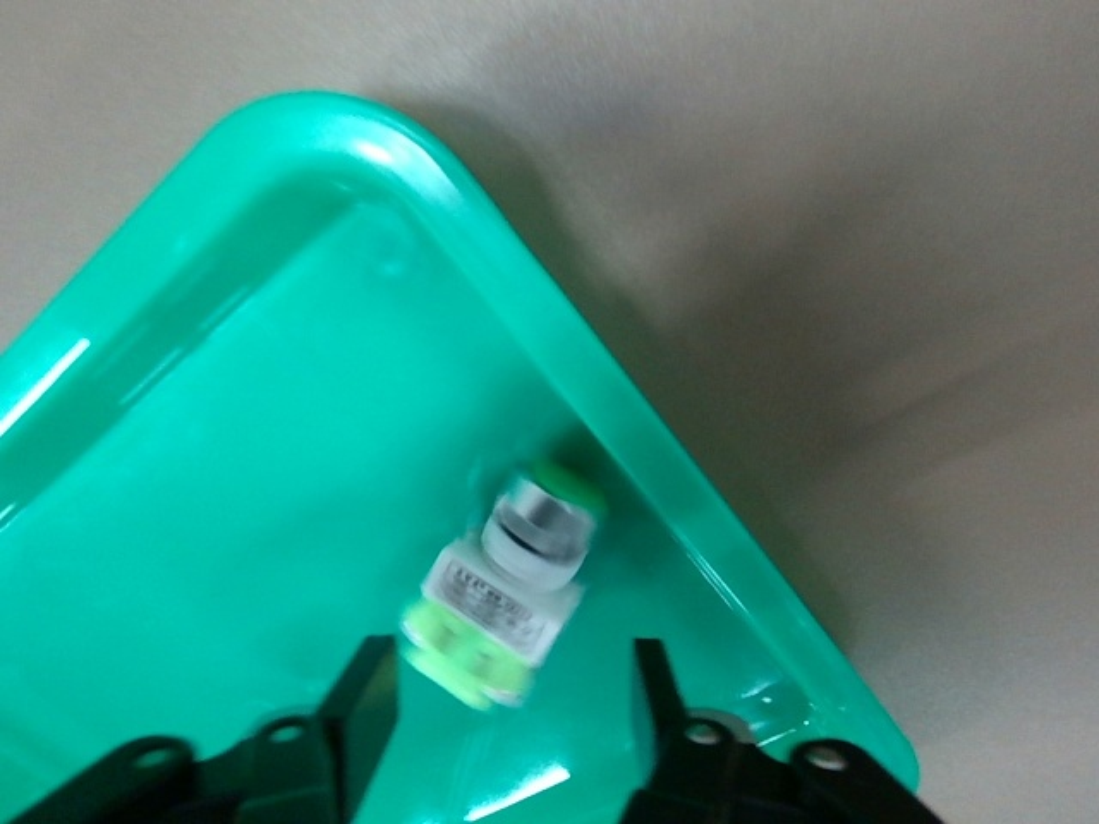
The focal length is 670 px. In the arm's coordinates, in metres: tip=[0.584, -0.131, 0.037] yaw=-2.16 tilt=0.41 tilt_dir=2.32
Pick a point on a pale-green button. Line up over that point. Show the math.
Pale-green button: pixel (507, 593)
Spot straight below the gripper: (523, 615)
Gap right in the image ≈ -0.005 m
Gap up in the image ≈ 0.006 m
Image right, in the arm's axes = (cos(yaw), sin(yaw)) = (cos(-2.16), sin(-2.16)) = (-0.556, -0.831)
Image up, in the arm's axes = (-sin(yaw), cos(yaw)) = (0.831, -0.556)
Move = gap right × image right + gap up × image up = -0.005 × (-0.556, -0.831) + 0.006 × (0.831, -0.556) = (0.008, 0.001) m
Goal = tip + move = (0.584, -0.131) + (0.008, 0.001) = (0.592, -0.130) m
Length of the move = √(0.008² + 0.001²) = 0.008 m
Lined up before the move (within 0.02 m)? 0.008 < 0.02, so yes
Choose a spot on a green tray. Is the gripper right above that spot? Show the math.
Green tray: pixel (208, 431)
Spot straight below the gripper: (523, 615)
Gap right in the image ≈ -0.094 m
Gap up in the image ≈ 0.041 m
Image right, in the arm's axes = (cos(yaw), sin(yaw)) = (cos(-2.16), sin(-2.16)) = (-0.556, -0.831)
Image up, in the arm's axes = (-sin(yaw), cos(yaw)) = (0.831, -0.556)
Move = gap right × image right + gap up × image up = -0.094 × (-0.556, -0.831) + 0.041 × (0.831, -0.556) = (0.086, 0.055) m
Goal = tip + move = (0.584, -0.131) + (0.086, 0.055) = (0.670, -0.076) m
Length of the move = √(0.086² + 0.055²) = 0.102 m
Lined up (within 0.02 m)? 0.102 ≥ 0.02, so no
